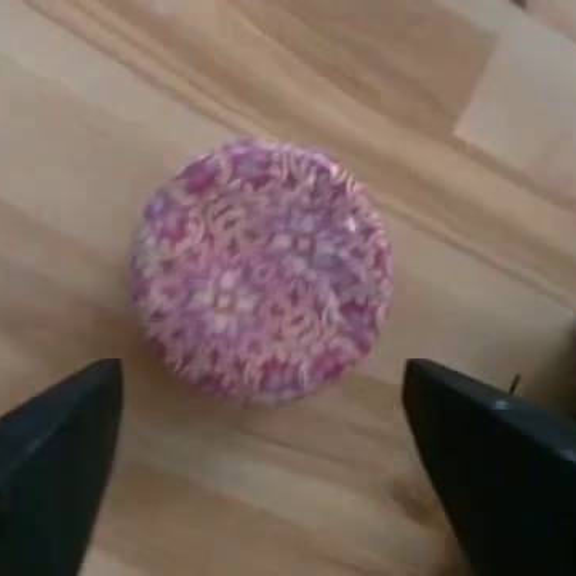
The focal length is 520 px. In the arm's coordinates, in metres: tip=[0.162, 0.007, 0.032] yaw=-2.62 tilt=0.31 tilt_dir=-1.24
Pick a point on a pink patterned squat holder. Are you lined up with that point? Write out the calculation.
Pink patterned squat holder: at (263, 288)
Where the gripper would land: (268, 371)
Offset right in the picture ≈ -0.001 m
Offset up in the picture ≈ 0.019 m
Picture right, in the arm's axes = (cos(yaw), sin(yaw)) = (cos(-2.62), sin(-2.62)) = (-0.867, -0.498)
Picture up, in the arm's axes = (-sin(yaw), cos(yaw)) = (0.498, -0.867)
Move = offset right × picture right + offset up × picture up = -0.001 × (-0.867, -0.498) + 0.019 × (0.498, -0.867) = (0.010, -0.016) m
New position = tip + move = (0.162, 0.007) + (0.010, -0.016) = (0.172, -0.009) m
Distance to move = √(0.010² + (-0.016)²) = 0.019 m
Lined up (within 0.02 m)? 0.019 < 0.02, so yes
